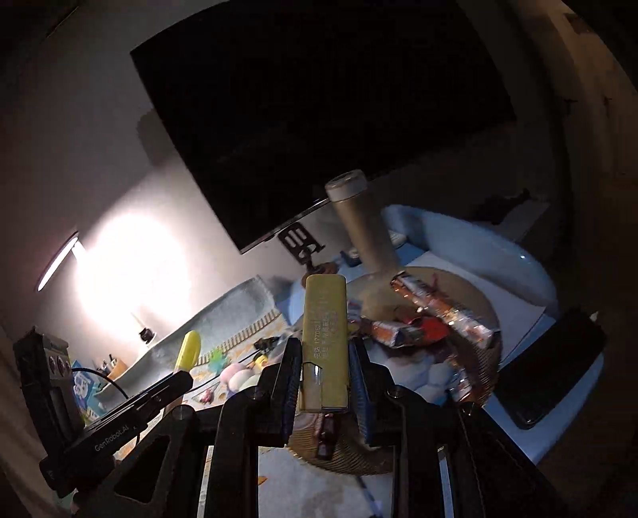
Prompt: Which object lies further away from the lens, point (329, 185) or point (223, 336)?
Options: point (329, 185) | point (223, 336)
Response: point (223, 336)

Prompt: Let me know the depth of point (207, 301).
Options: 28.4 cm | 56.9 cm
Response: 56.9 cm

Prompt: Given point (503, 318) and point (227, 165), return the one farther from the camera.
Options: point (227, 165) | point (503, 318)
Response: point (227, 165)

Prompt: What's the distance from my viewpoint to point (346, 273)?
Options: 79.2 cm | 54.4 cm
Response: 54.4 cm

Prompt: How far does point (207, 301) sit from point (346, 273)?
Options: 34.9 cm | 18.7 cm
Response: 34.9 cm

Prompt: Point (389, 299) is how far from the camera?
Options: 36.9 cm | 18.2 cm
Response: 36.9 cm

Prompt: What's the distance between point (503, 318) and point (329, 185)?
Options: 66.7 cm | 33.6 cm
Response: 33.6 cm

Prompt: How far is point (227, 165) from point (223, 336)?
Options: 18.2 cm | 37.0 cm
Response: 37.0 cm

